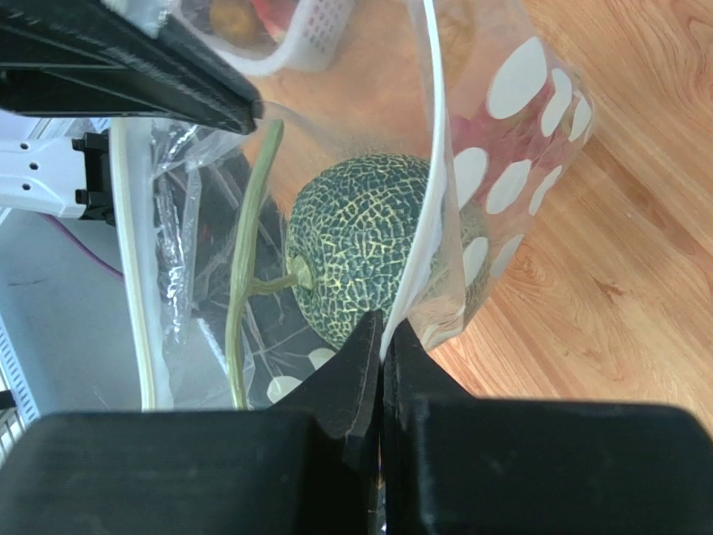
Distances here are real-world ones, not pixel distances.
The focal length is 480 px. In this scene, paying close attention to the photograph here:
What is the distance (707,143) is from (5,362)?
3.103 feet

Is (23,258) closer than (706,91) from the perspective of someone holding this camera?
No

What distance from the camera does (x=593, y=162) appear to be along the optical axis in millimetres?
375

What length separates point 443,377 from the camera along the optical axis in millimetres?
91

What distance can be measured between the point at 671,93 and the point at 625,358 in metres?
0.21

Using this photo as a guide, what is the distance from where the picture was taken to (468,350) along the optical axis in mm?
422

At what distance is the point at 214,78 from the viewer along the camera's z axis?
142 millimetres

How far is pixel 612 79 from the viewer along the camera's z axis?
1.212 ft

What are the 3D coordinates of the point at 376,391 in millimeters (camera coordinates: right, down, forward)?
(4, 23, 89)

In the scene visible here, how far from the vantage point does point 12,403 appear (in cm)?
75.6

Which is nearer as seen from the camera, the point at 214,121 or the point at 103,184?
the point at 214,121

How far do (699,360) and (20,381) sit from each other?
34.42 inches

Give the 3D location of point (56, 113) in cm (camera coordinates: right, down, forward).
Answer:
(-9.5, -4.9, 15.6)

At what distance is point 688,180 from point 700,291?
3.27 inches

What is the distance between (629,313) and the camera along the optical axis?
0.36 m

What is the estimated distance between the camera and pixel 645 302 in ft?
1.17

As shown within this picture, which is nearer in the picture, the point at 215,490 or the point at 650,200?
the point at 215,490

